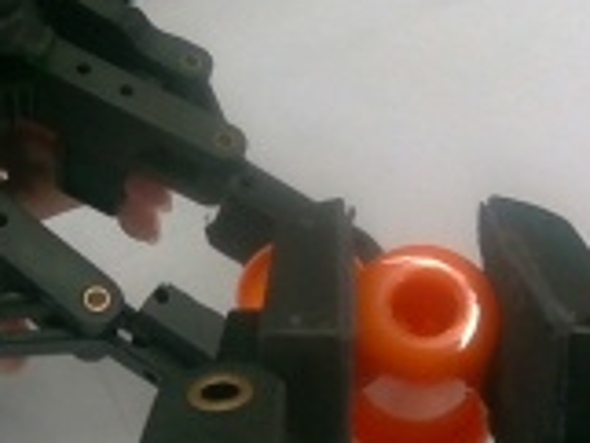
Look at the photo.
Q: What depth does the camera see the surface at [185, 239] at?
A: 30.8 cm
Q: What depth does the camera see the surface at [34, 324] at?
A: 15.1 cm
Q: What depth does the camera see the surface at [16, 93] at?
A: 17.2 cm
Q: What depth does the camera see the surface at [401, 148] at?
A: 33.1 cm
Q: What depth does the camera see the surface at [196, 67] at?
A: 18.4 cm
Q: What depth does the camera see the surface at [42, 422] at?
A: 24.8 cm
